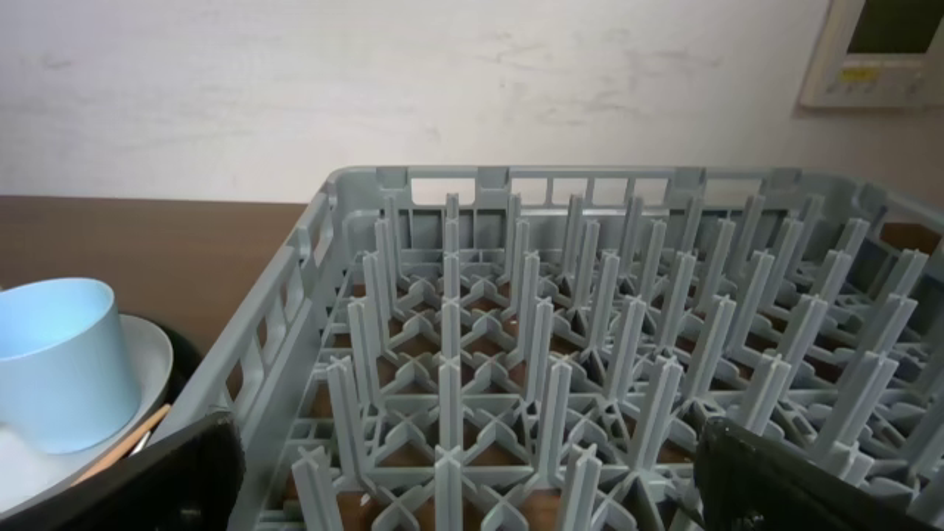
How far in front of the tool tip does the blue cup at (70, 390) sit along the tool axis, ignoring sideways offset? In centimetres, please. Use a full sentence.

Along where the gripper points, the separation between its tips and the blue cup at (70, 390) is 13.1 centimetres.

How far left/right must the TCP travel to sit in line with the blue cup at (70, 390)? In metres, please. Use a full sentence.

The left/right displacement of the blue cup at (70, 390) relative to the tool tip is 0.216 metres to the left.

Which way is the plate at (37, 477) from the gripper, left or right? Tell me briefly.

The plate at (37, 477) lies to the gripper's left.

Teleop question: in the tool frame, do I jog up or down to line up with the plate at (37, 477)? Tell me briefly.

Shift down.

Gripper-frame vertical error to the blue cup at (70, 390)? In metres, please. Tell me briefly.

Move 0.097 metres down.

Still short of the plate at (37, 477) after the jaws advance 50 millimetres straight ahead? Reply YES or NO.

YES

